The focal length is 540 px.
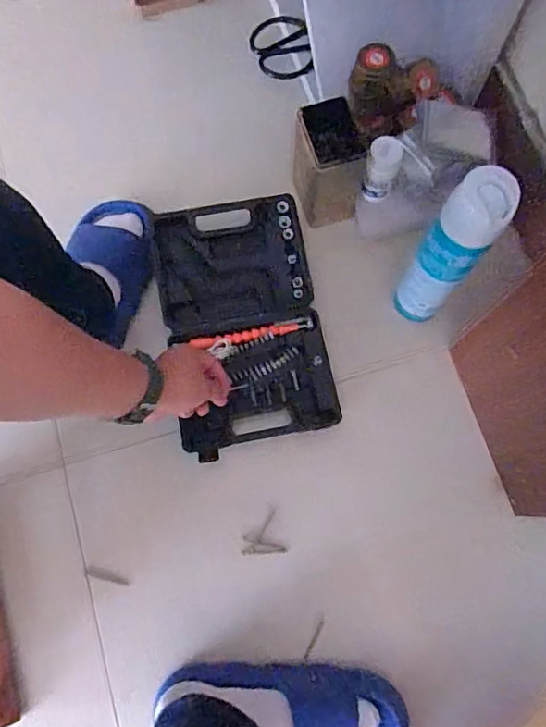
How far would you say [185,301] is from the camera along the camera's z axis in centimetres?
74.0

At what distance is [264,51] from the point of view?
83.6 centimetres

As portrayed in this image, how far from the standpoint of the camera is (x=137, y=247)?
0.741 metres

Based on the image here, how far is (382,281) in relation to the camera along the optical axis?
2.575 feet

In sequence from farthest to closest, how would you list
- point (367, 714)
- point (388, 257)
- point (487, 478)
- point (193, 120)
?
1. point (193, 120)
2. point (388, 257)
3. point (487, 478)
4. point (367, 714)

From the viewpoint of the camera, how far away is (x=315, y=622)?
27.52 inches

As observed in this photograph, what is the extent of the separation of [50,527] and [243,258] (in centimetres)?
44.1

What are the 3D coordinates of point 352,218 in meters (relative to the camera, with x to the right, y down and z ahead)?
(0.114, -0.209, 0.777)

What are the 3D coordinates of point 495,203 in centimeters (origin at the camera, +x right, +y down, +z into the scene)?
(20.8, -14.9, 50.3)

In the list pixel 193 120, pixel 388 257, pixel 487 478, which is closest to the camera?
pixel 487 478

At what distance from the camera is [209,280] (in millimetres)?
746

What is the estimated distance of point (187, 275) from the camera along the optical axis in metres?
0.744

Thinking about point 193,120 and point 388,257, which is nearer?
point 388,257

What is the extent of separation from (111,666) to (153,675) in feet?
0.171

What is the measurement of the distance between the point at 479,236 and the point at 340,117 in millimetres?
273

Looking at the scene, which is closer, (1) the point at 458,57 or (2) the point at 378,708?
(2) the point at 378,708

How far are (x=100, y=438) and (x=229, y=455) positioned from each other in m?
0.172

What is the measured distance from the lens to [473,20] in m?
0.670

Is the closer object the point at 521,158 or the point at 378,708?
the point at 378,708

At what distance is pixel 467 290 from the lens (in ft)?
2.487

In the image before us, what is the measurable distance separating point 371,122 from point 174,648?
753 mm

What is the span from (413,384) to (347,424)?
106mm

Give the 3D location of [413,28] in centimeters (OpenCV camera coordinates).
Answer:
(18.1, -43.2, 69.3)
